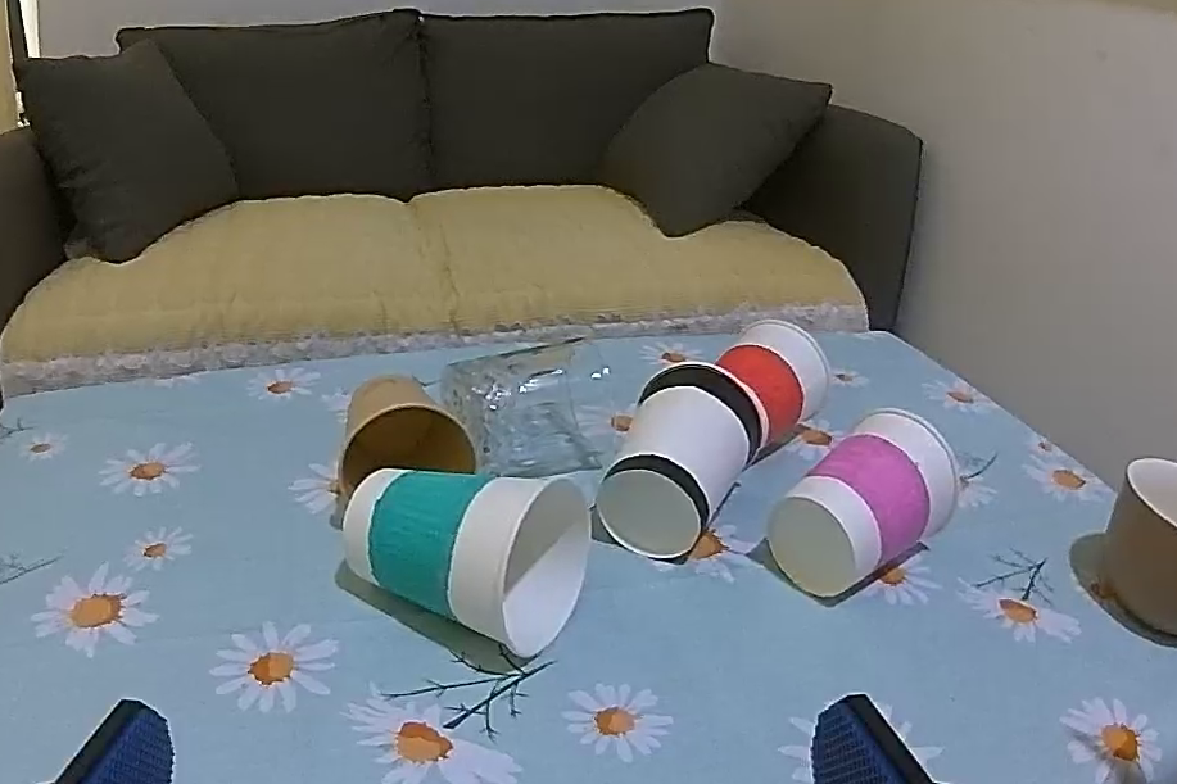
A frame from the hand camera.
how wide would u say the teal-banded cup at (492, 556) is
Answer in centimeters.
Roughly 6.1 centimeters
Can u tell how long the teal-banded cup at (492, 556) is
Answer in centimeters.
Roughly 10.6 centimeters
From where this photo was taken, how far away is the beige cup at (392, 417)? Answer in centimeters.
Roughly 39.2 centimeters
